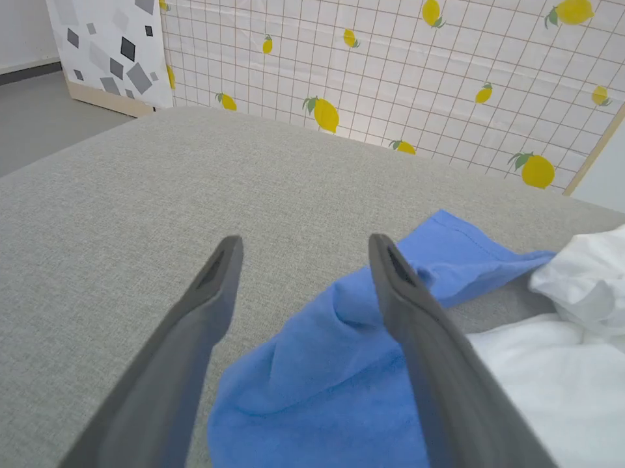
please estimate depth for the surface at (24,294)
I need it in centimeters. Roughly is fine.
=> 19
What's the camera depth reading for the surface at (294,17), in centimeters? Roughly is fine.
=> 83
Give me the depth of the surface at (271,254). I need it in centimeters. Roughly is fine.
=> 24
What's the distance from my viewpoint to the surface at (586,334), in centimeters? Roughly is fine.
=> 21
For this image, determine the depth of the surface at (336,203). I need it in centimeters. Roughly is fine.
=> 30
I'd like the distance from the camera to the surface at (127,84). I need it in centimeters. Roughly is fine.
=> 112
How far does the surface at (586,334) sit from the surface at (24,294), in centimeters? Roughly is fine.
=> 36
